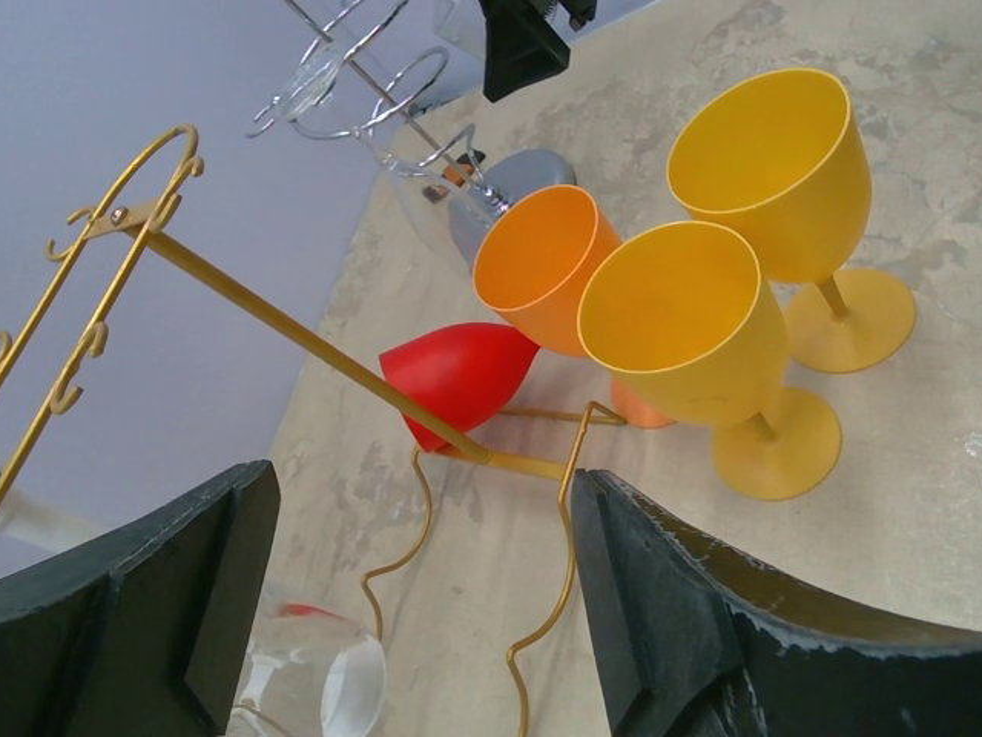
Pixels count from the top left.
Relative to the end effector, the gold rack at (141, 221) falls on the left.
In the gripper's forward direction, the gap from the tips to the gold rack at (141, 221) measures 5.9 in.
